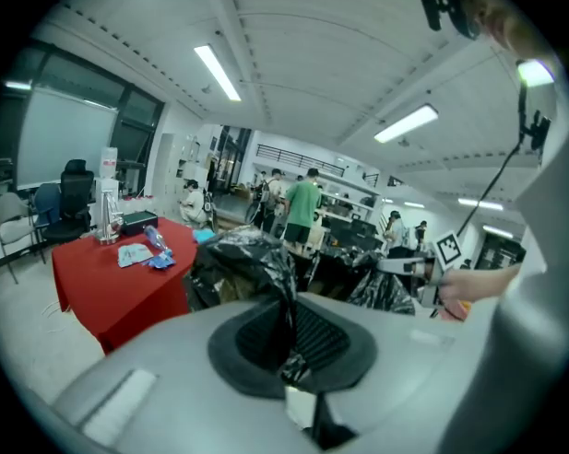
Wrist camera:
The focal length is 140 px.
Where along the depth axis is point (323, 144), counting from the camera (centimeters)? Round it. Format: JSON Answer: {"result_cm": 340}
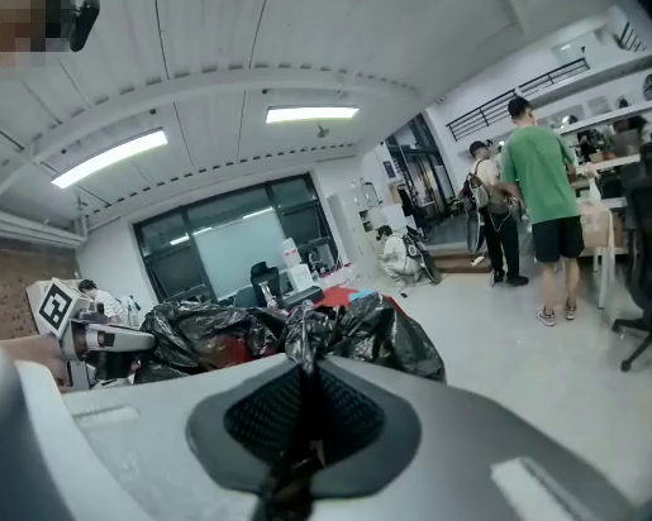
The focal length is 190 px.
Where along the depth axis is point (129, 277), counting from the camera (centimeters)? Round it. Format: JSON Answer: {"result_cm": 221}
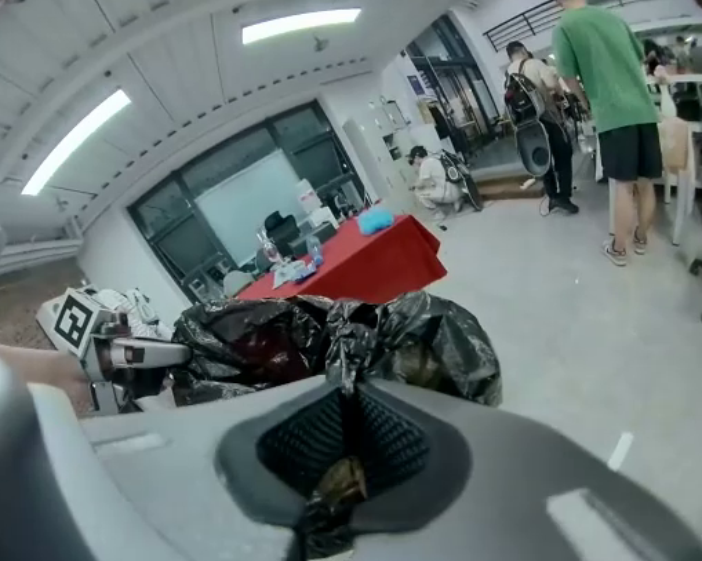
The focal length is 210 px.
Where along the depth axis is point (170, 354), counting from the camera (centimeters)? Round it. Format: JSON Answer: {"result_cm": 21}
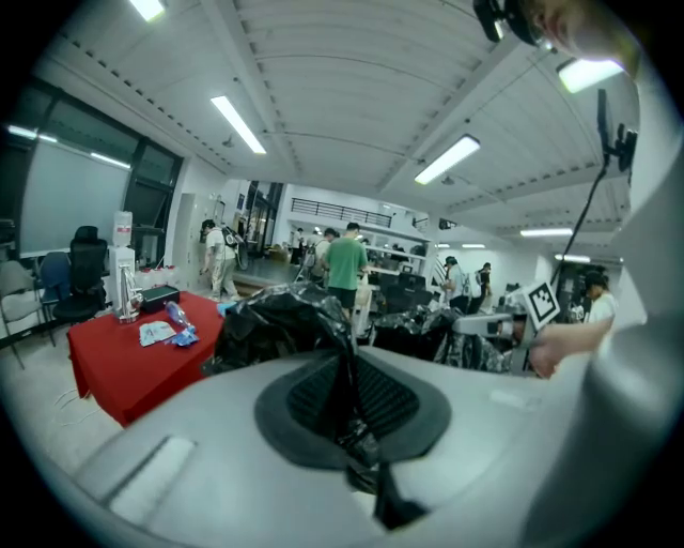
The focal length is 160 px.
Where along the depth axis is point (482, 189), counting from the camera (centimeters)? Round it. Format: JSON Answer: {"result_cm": 232}
